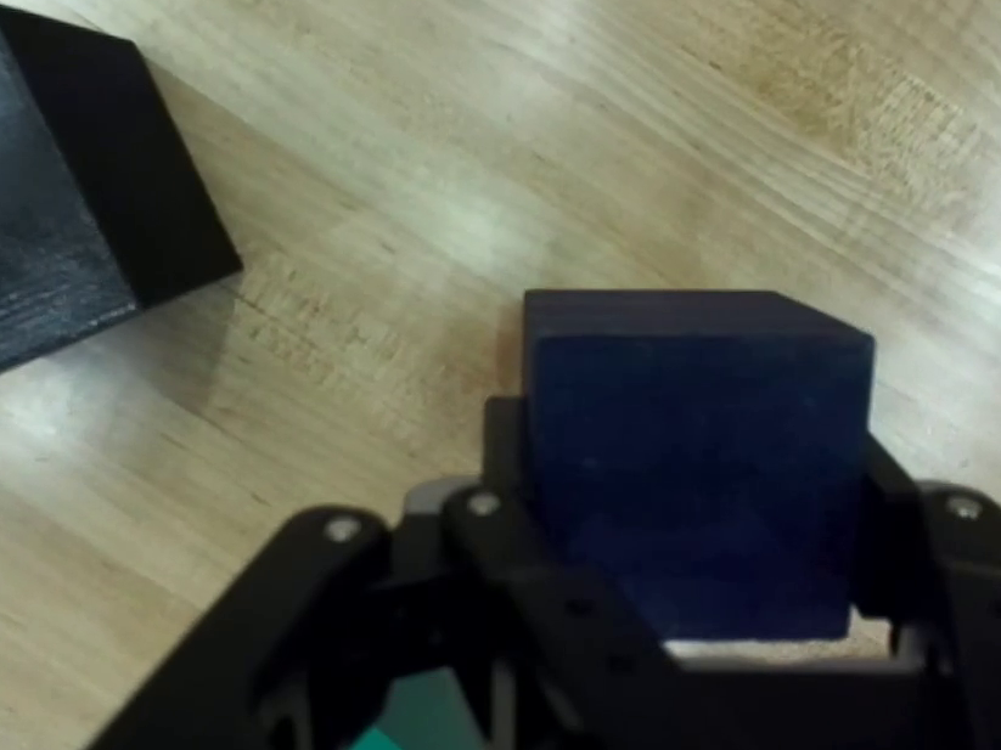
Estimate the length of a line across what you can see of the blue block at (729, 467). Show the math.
Actual size ≈ 5.4 cm
Edge pixels: (522, 464), (868, 469)
Size in pixels = √((868 − 522)² + (469 − 464)²) = 346 px
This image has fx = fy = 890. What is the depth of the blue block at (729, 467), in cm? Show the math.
Distance from the camera = focal length × actual size / size in pixels = 890 × 5.4 / 346 = 13.9 cm
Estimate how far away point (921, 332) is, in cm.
25.0
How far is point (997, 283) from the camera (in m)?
0.246
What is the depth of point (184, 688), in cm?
8.7
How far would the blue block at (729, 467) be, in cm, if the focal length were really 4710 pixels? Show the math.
Distance from the camera = focal length × actual size / size in pixels = 4710 × 5.4 / 346 = 73.5 cm
